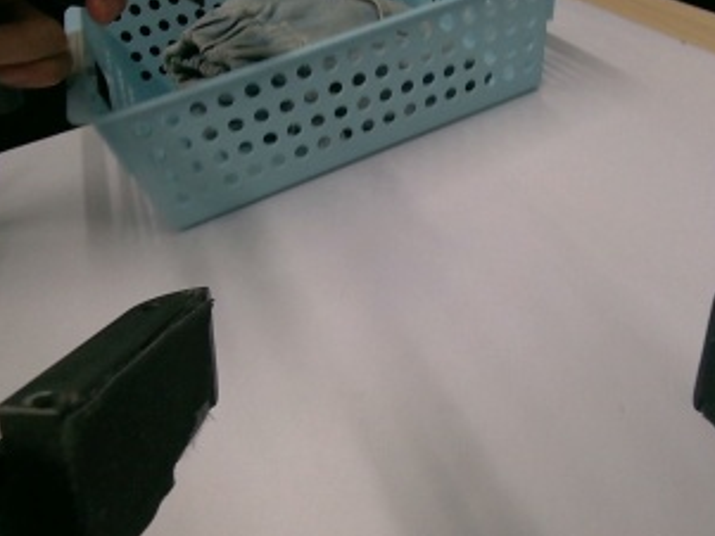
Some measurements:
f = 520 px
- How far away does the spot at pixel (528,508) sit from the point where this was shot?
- About 6.9 inches from the camera.
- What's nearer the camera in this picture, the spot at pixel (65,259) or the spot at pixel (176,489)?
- The spot at pixel (176,489), by the look of it.
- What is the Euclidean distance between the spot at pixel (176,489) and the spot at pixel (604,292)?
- Roughly 7.9 inches in a straight line.
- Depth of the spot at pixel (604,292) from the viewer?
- About 9.0 inches.
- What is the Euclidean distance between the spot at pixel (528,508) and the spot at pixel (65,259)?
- The distance is about 11.7 inches.
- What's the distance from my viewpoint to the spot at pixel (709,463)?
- About 6.7 inches.
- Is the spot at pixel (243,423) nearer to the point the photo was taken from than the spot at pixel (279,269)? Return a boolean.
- true
